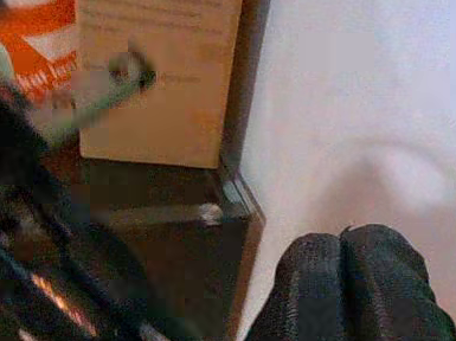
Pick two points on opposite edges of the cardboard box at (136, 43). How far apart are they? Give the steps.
Physical size ≈ 17.0 cm
Opposite edges: (79, 43), (233, 43)
Apparent size = 233 − 79 = 154 px
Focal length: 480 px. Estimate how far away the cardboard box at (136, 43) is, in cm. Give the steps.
Depth = focal length × physical size ÷ apparent size = 480 × 17.0 ÷ 154 = 53.0 cm
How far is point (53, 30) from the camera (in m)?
0.586
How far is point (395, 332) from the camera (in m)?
0.062
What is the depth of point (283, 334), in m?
0.063
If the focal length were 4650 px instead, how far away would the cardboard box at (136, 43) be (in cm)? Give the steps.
Depth = focal length × physical size ÷ apparent size = 4650 × 17.0 ÷ 154 = 513.3 cm
